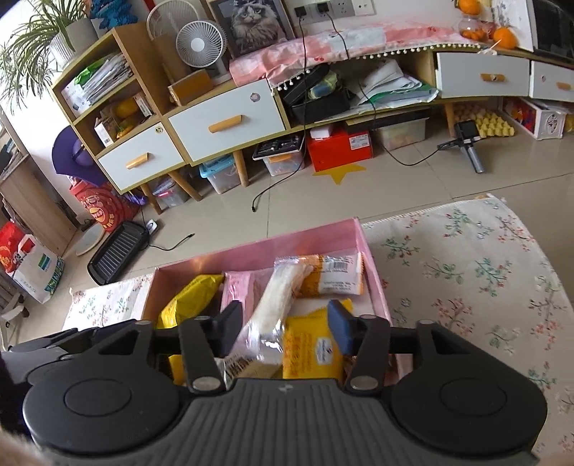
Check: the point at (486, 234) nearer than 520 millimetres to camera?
yes

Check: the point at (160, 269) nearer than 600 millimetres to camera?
yes

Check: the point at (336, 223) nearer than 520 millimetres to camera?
yes

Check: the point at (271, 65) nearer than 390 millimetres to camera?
no

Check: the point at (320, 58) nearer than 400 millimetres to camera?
no

